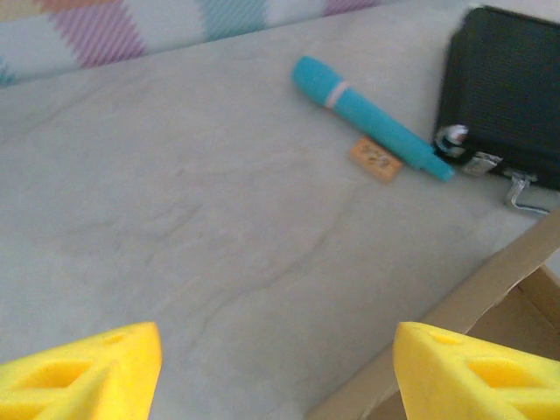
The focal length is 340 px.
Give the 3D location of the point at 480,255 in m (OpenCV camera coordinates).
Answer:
(0.242, 0.052, 0.401)

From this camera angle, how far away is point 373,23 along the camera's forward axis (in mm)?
503

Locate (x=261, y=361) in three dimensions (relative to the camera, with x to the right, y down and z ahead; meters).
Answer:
(-0.015, 0.159, 0.362)

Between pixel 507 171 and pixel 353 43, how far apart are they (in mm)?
268

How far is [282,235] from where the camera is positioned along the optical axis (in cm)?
40.4

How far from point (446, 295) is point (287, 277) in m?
0.182

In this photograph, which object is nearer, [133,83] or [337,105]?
[337,105]

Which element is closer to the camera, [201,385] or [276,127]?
[201,385]

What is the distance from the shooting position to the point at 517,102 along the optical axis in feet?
1.269

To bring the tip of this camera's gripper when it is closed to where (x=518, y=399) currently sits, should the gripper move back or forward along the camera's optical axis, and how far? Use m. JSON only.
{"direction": "back", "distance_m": 0.035}

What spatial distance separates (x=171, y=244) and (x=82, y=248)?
10.2 centimetres

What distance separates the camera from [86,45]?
448mm

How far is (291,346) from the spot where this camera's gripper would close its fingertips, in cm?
29.6

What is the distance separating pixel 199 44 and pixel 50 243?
328 millimetres

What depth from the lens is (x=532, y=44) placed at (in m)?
0.413

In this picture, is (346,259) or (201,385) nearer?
(201,385)

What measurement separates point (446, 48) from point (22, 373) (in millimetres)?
584

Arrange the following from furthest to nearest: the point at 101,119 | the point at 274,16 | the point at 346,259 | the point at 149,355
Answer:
the point at 274,16
the point at 101,119
the point at 346,259
the point at 149,355

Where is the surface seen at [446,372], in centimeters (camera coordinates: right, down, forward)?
(3.4, 3.1, 6.6)

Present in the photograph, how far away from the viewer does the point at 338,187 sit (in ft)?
1.389

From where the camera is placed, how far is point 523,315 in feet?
1.209

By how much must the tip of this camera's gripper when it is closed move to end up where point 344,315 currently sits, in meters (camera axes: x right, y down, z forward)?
(0.076, 0.080, 0.286)

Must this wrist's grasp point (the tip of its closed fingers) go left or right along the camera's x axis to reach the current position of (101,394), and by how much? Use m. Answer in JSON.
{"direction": "left", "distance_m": 0.033}

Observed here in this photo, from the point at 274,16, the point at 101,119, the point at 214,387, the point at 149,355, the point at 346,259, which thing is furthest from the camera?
the point at 274,16

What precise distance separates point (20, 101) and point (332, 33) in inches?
17.27

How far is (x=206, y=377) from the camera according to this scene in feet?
1.170

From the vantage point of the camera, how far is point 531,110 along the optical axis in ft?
1.259
